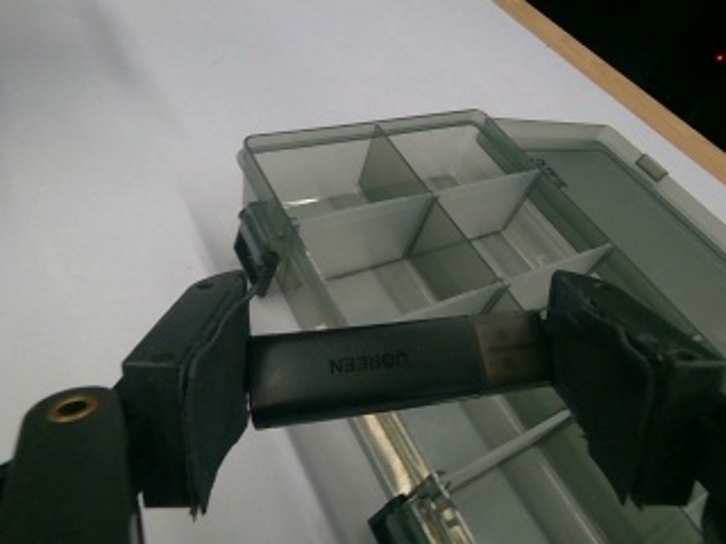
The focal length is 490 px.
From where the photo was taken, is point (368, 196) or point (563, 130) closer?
point (368, 196)

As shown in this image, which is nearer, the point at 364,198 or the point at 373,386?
the point at 373,386

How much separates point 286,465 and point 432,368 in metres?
0.101

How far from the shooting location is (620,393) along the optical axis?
68mm

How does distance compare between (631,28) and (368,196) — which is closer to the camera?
(368,196)

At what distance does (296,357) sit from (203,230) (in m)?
0.152

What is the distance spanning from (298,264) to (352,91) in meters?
0.186

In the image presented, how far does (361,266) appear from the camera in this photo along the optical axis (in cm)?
22.0

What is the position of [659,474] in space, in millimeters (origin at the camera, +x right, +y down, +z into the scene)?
(39, 27, 65)

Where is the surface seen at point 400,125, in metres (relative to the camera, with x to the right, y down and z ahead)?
(0.018, -0.069, 0.233)

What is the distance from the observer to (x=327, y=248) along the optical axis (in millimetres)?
197

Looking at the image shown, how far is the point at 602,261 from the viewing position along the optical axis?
8.42 inches

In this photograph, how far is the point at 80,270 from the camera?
0.624 ft

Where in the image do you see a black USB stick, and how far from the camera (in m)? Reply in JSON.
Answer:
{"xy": [377, 366], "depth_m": 0.082}

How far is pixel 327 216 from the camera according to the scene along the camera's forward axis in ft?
0.597

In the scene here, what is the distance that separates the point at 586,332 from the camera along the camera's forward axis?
0.249 ft

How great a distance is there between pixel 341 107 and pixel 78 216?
165 mm

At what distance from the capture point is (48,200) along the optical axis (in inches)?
8.17
